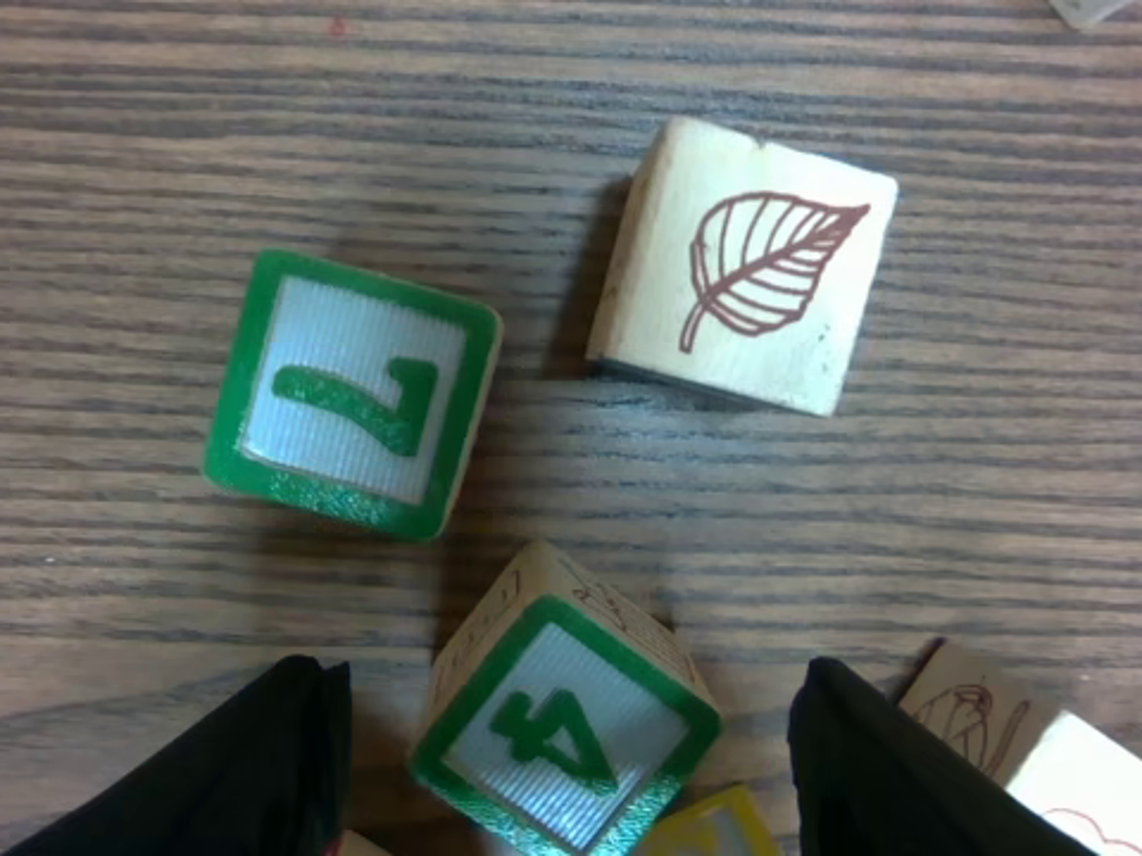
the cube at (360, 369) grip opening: 3.0 centimeters
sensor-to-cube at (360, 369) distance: 9.2 centimeters
